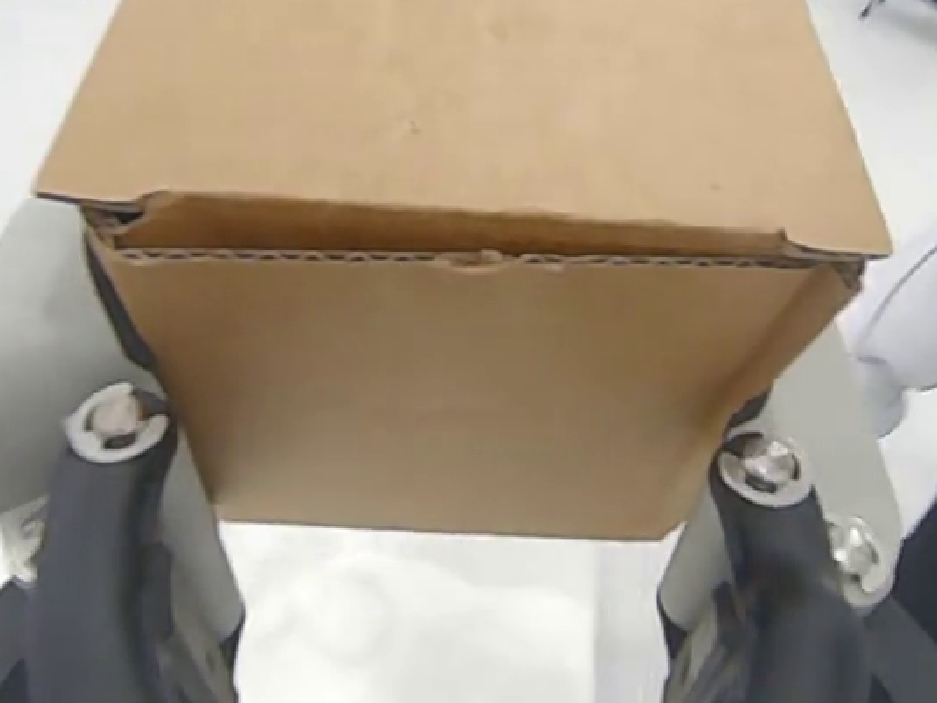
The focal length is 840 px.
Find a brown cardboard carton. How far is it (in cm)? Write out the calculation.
Pixel: (458, 153)
Opposite edges: (51, 152), (873, 196)
Apparent size = √((873 - 51)² + (196 - 152)²) = 823 px
Real size ≈ 8.1 cm
Distance from the camera = focal length · real size / apparent size = 840 · 8.1 / 823 = 8.3 cm
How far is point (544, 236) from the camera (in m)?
0.080
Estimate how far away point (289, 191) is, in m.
0.078
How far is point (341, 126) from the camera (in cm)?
8.4
